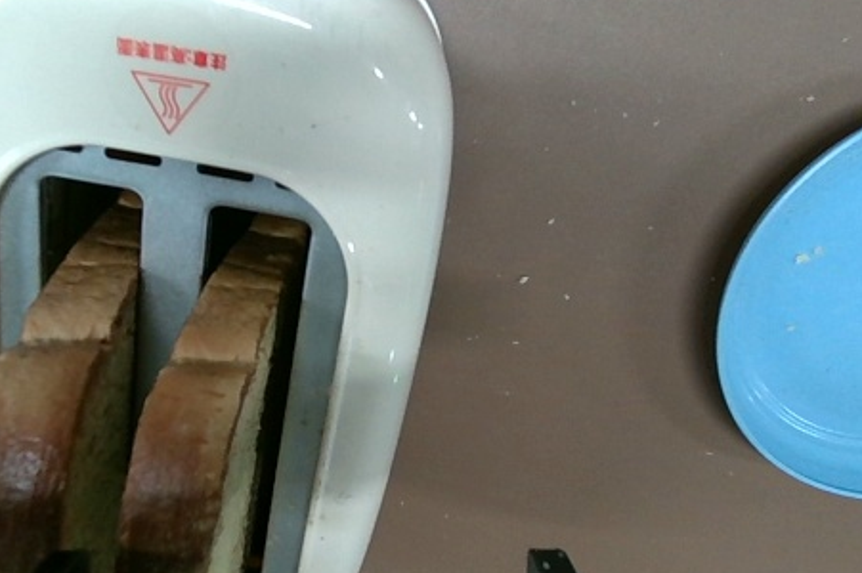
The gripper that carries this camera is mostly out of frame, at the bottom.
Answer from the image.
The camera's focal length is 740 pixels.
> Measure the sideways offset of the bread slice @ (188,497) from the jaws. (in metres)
From here, 0.022 m to the left.
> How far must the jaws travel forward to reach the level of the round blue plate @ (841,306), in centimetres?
It's 17.8 cm.
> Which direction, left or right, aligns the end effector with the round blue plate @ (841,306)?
From what I can see, right.
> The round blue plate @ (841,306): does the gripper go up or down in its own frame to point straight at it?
Move up.
